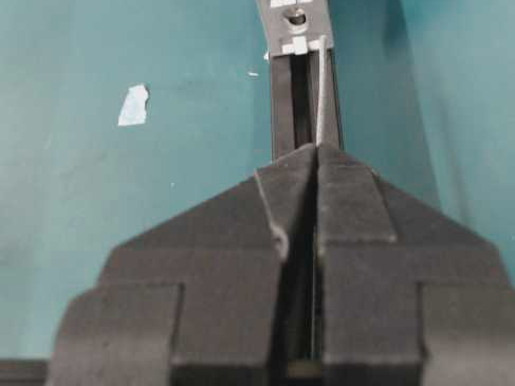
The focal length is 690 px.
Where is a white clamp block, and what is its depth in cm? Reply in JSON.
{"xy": [292, 7], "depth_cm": 19.7}
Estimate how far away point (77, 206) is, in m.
0.236
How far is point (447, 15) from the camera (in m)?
0.265
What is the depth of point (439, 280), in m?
0.077
